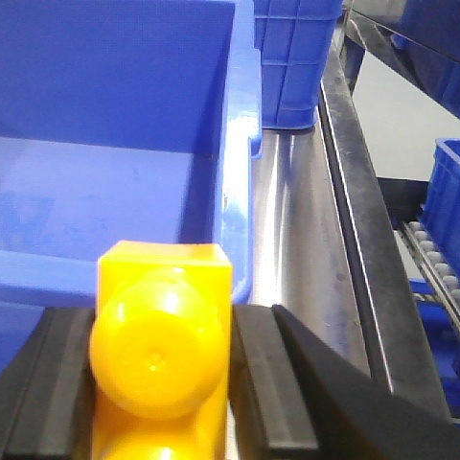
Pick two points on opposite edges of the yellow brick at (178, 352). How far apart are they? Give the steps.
True size: about 2.7 cm
Endpoints: (89, 349), (229, 354)
Size in pixels = sqrt((229 - 89)^2 + (354 - 349)^2) = 140 px
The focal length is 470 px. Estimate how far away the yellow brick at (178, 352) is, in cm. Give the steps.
Distance from the camera = focal length * true size / size in pixels = 470 * 2.7 / 140 = 9.1 cm
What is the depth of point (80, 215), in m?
0.461
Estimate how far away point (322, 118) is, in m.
0.593
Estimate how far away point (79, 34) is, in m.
0.467
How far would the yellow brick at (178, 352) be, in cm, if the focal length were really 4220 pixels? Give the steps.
Distance from the camera = focal length * true size / size in pixels = 4220 * 2.7 / 140 = 81.4 cm
